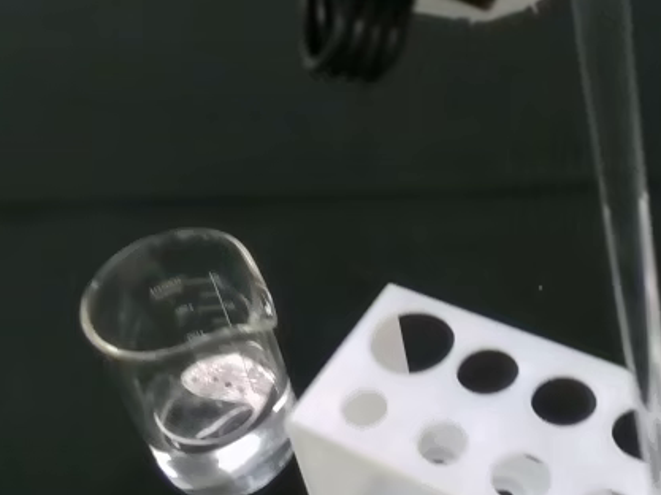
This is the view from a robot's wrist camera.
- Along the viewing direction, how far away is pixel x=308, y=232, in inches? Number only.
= 21.0
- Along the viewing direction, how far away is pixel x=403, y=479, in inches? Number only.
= 12.4
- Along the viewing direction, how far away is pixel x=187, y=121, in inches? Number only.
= 24.8
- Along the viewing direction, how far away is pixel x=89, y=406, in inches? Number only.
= 18.7
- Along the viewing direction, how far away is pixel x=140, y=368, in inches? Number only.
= 14.4
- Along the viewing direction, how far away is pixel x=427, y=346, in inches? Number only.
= 14.7
